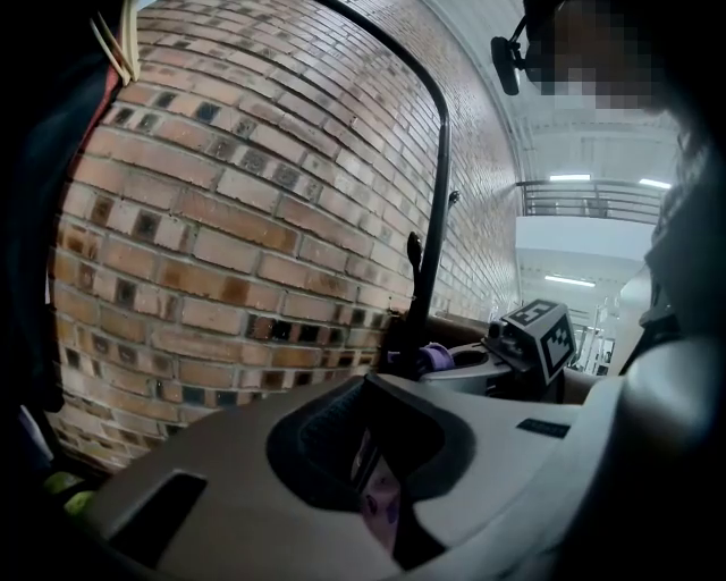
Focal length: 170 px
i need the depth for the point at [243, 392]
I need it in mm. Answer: Around 300 millimetres.
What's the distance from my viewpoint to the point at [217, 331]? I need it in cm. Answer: Around 26.2 centimetres.
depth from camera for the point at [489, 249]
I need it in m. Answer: Around 1.230 metres.
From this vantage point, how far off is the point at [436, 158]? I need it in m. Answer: Around 0.600 metres.
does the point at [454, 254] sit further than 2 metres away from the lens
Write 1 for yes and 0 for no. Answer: 0
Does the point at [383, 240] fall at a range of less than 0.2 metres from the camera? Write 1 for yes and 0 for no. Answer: 0
